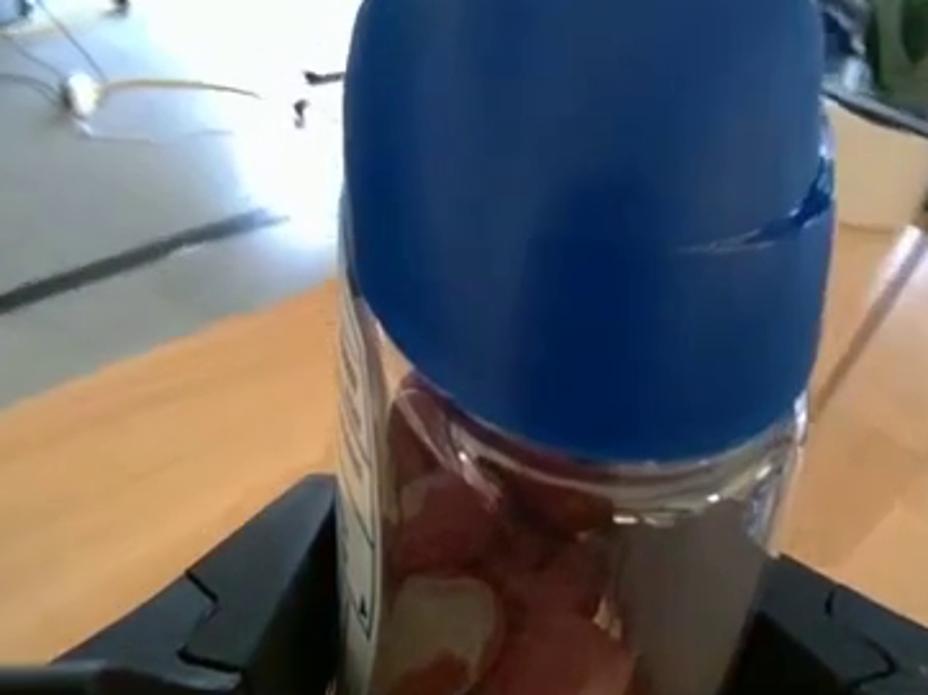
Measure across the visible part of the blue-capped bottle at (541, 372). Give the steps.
Real size ≈ 3.9 cm
Endpoints: (343, 368), (809, 379)
Size in pixels = sqrt((809 - 343)^2 + (379 - 368)^2) = 466 px
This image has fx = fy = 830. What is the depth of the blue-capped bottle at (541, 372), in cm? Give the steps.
Distance from the camera = focal length * real size / size in pixels = 830 * 3.9 / 466 = 6.9 cm
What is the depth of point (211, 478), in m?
0.285
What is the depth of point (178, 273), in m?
1.894
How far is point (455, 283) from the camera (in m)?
0.067
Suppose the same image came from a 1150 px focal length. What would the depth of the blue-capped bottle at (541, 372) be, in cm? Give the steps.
Distance from the camera = focal length * real size / size in pixels = 1150 * 3.9 / 466 = 9.6 cm
